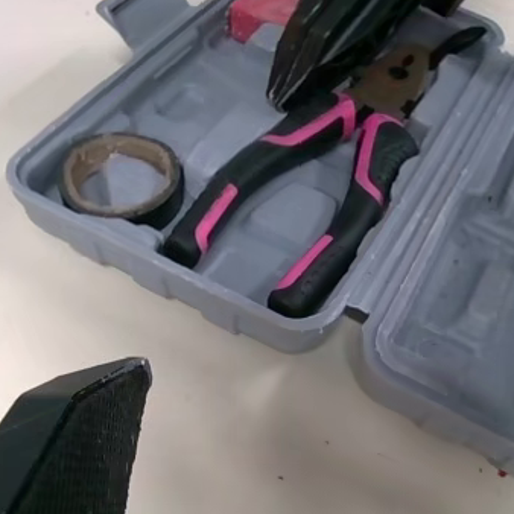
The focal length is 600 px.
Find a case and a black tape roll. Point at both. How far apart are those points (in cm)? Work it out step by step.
Case: pixel (476, 286), depth: about 20.5 cm
Black tape roll: pixel (88, 157), depth: about 21.5 cm
Gap in the image plane: about 14.5 cm
Depth gap = 21.5 - 20.5 = 1.0 cm
Total distance = sqrt(gap in the image plane^2 + depth gap^2) = sqrt(14.5^2 + 1.0^2) = 14.5 cm
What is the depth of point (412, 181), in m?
0.218
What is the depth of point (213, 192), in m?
0.203
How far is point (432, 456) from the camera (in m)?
0.178
